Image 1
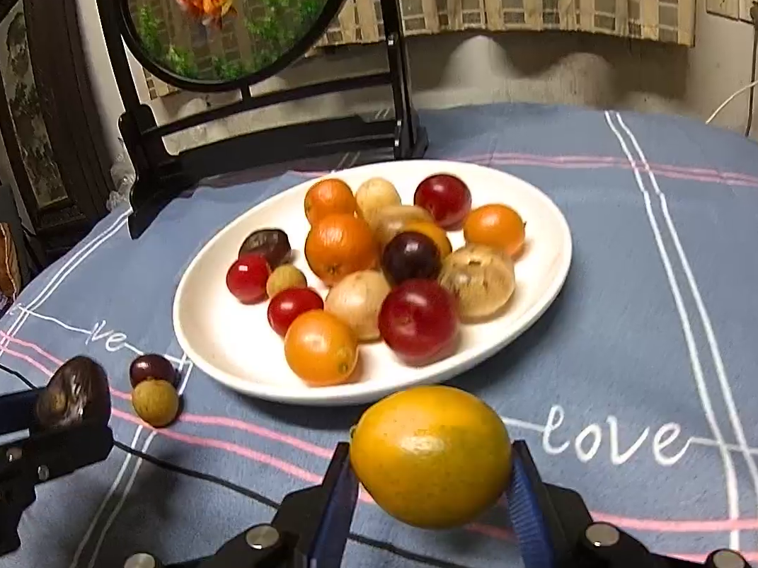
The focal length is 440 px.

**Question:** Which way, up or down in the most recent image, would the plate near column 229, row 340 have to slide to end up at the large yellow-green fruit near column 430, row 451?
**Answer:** down

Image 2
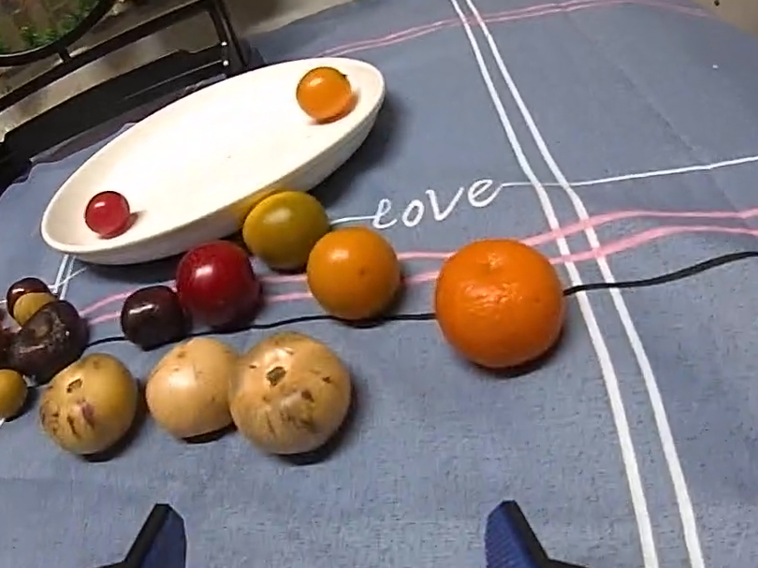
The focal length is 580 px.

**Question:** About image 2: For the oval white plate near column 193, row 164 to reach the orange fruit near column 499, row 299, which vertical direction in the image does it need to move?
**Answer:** down

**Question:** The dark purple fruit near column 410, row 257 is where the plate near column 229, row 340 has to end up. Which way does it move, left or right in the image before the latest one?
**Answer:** right

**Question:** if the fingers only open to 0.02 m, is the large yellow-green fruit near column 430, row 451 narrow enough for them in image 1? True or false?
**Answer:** false

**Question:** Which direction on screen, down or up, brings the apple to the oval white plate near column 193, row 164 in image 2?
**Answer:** up

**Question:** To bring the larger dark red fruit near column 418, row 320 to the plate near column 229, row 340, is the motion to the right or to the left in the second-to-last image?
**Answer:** left

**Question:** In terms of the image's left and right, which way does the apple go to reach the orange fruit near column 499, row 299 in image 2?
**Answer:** right

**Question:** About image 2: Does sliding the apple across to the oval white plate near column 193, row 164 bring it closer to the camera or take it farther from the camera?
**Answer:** farther

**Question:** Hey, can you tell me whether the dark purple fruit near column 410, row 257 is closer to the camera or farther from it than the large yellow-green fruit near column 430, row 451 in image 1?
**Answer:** farther

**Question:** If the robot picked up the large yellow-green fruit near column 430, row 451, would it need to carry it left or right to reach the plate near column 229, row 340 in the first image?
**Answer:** left

